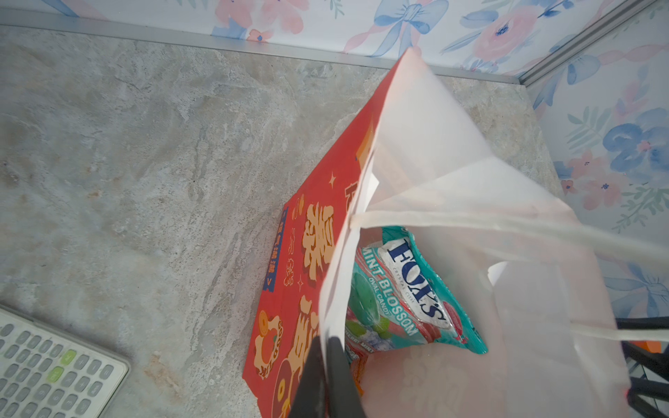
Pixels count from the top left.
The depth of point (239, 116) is 34cm.
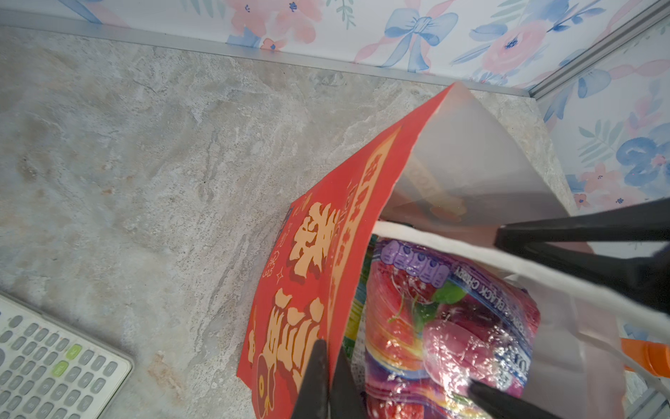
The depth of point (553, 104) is 70cm.
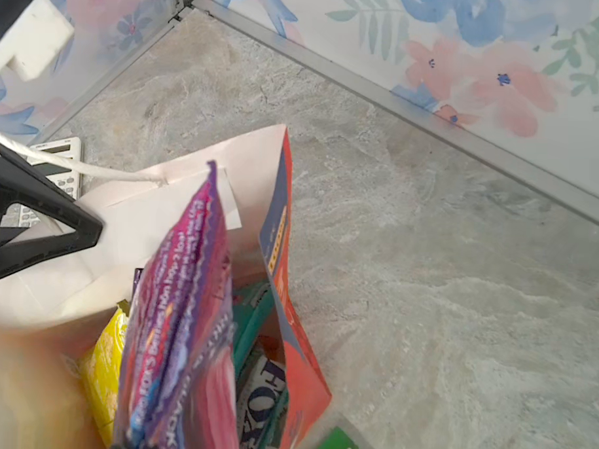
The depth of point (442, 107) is 59cm.
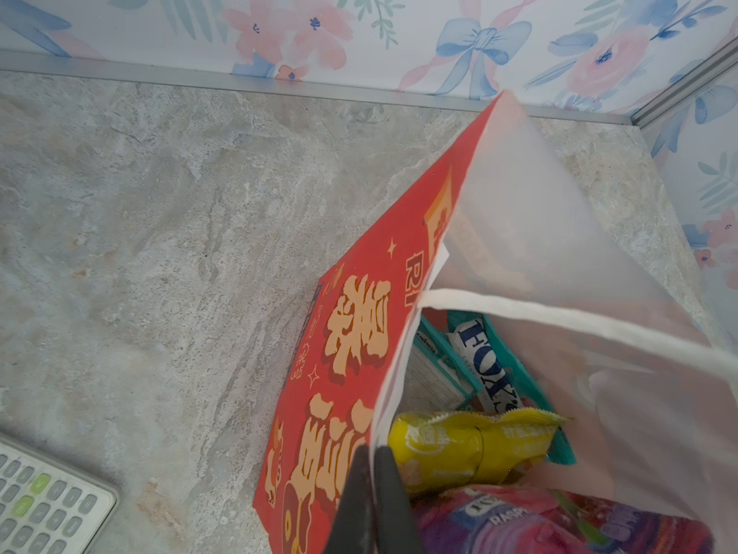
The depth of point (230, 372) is 29cm.
